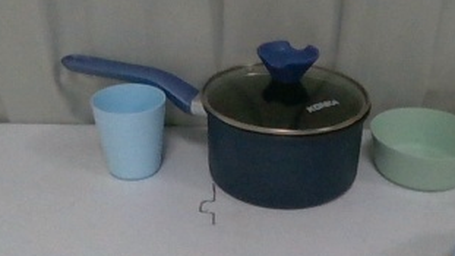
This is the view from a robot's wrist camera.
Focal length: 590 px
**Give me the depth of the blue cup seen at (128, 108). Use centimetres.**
Approximately 63.1 centimetres

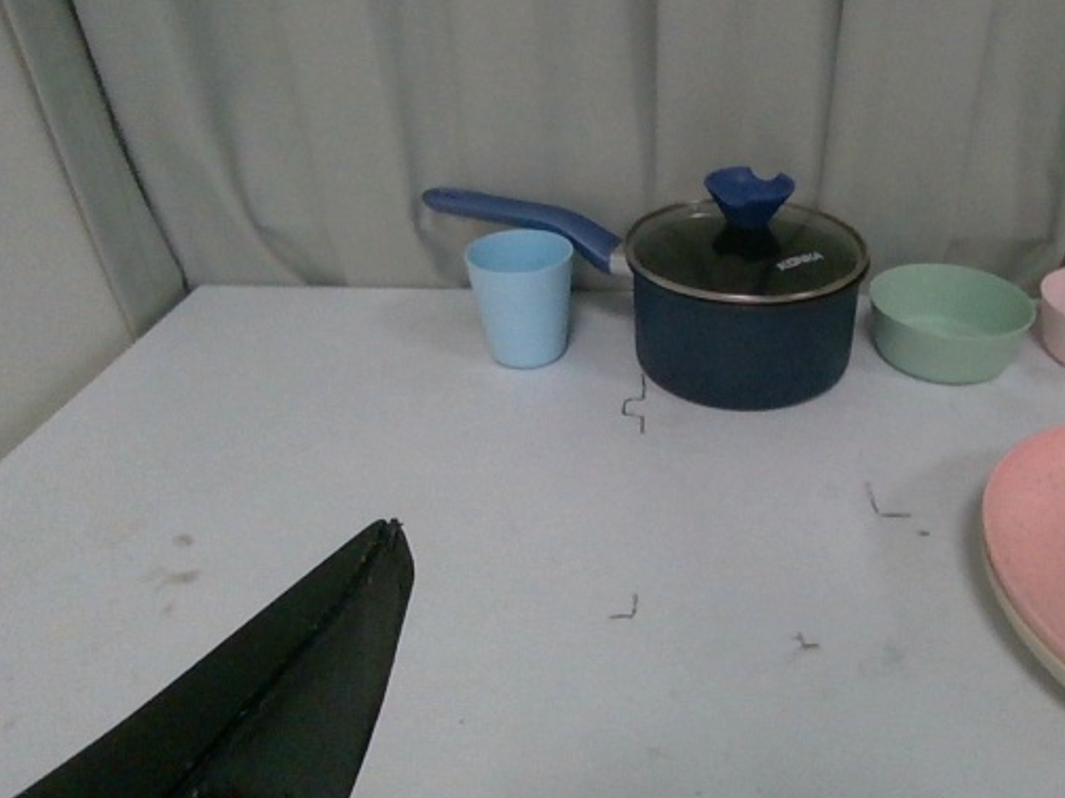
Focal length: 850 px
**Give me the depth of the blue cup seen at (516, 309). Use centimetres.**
Approximately 58.9 centimetres

